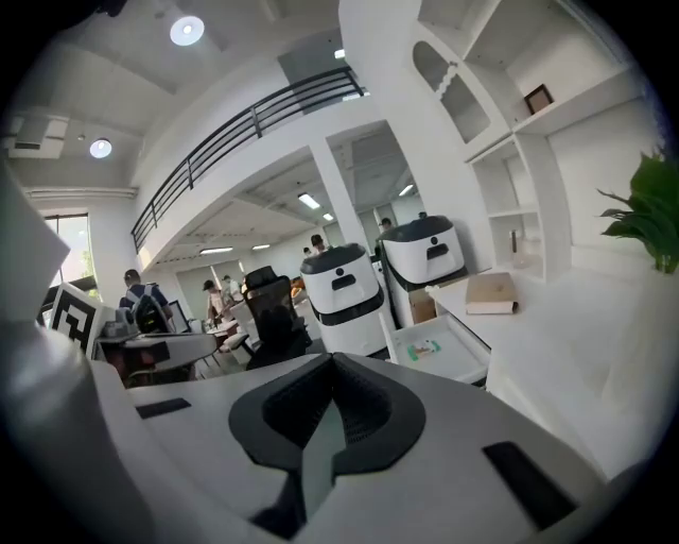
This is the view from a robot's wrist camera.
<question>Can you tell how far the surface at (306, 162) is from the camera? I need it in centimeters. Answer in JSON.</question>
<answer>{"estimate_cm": 221.6}</answer>
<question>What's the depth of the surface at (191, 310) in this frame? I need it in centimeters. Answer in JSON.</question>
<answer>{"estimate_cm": 341.4}</answer>
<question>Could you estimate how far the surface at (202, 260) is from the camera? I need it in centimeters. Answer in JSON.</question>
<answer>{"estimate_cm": 387.1}</answer>
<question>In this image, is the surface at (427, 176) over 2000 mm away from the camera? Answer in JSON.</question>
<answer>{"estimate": false}</answer>
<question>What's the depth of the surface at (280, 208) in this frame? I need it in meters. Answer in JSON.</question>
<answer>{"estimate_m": 3.312}</answer>
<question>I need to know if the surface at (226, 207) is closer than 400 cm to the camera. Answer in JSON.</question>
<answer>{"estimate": true}</answer>
